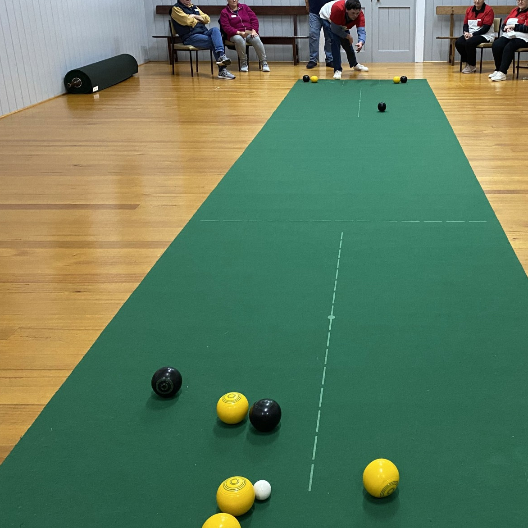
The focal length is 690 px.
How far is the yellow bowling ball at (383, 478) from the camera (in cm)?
190.8
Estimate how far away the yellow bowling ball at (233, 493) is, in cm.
184.2
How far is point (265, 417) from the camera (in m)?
2.174
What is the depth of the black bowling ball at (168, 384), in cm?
235.7
